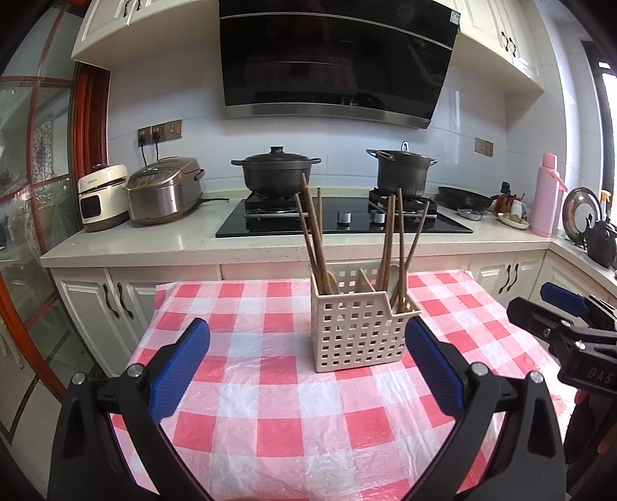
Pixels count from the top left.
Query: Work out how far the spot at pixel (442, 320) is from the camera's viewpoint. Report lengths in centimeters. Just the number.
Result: 41.9
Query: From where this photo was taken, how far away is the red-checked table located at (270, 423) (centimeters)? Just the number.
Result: 24.4
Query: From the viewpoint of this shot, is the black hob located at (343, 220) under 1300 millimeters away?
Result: Yes
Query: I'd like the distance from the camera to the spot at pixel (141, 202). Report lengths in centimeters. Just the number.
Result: 63.2
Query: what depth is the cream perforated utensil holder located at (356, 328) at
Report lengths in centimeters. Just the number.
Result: 29.0
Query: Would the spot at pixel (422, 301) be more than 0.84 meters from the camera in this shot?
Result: No
